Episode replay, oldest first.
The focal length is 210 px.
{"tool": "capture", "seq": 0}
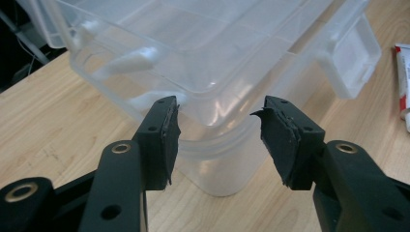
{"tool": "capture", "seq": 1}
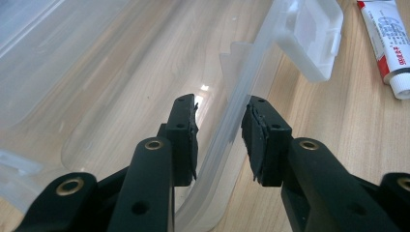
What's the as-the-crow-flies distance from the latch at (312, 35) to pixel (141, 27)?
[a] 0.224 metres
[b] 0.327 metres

[a] 0.224 metres

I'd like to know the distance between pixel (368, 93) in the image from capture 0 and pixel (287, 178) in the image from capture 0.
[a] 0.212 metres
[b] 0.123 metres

[a] 0.212 metres

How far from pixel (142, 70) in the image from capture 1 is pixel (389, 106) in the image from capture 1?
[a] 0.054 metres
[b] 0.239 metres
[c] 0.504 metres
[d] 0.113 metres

[b] 0.239 metres

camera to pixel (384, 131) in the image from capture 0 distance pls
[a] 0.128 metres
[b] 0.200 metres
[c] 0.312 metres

[b] 0.200 metres

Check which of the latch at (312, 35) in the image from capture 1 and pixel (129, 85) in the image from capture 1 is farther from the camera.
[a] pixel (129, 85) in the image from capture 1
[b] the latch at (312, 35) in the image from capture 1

[a] pixel (129, 85) in the image from capture 1

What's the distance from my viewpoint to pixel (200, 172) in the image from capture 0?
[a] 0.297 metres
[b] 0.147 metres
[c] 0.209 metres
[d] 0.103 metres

[c] 0.209 metres

